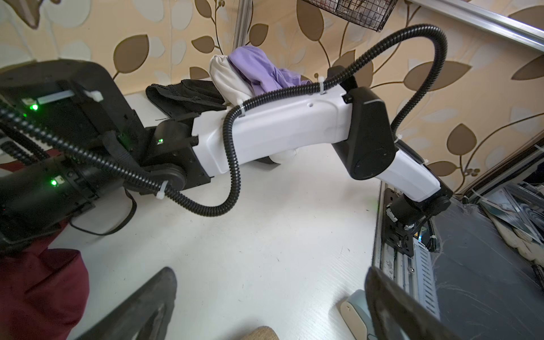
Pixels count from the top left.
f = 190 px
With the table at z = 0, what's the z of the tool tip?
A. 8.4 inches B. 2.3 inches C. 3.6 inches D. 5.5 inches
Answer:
A
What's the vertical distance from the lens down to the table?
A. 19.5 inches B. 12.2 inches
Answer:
B
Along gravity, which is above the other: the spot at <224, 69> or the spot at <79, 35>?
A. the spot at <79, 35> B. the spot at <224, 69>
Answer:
B
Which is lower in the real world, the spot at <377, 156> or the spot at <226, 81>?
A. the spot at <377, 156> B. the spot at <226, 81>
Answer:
B
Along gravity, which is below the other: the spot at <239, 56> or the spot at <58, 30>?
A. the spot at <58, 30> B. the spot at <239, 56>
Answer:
A
